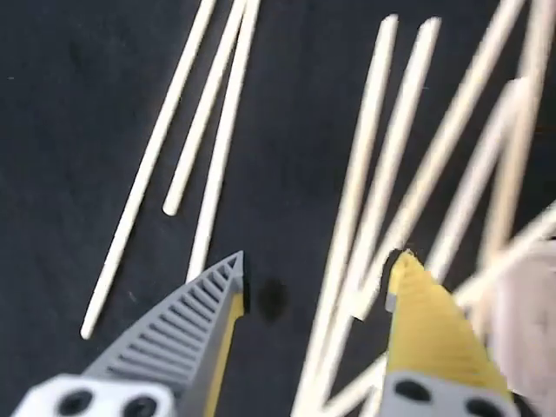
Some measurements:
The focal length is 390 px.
the loose chopsticks near 218,148 z distance from camera	189 mm
pixel 143,91 camera range	193 mm
est. distance pixel 180,226 to pixel 40,280	79 mm
pixel 168,265 camera distance	198 mm
range the loose chopsticks near 218,148 to pixel 143,91	47 mm
